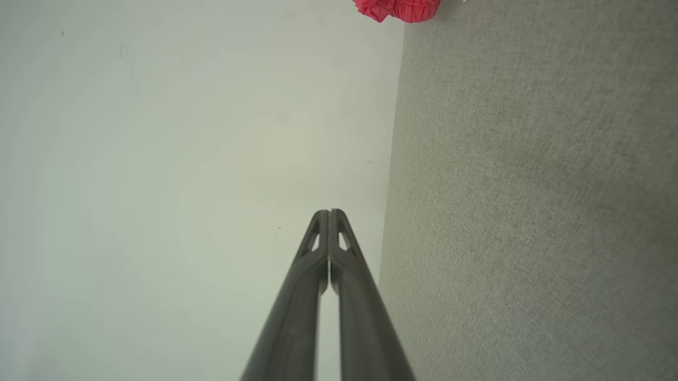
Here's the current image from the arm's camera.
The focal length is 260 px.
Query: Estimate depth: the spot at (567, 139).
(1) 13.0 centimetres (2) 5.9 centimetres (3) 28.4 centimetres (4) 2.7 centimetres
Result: 1
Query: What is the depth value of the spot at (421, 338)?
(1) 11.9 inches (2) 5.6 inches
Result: 1
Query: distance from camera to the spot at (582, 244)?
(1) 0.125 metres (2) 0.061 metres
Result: 1
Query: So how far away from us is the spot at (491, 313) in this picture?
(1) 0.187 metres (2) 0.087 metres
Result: 1
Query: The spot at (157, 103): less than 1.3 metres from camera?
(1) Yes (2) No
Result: 1
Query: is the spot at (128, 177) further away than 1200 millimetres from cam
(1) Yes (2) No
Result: 2
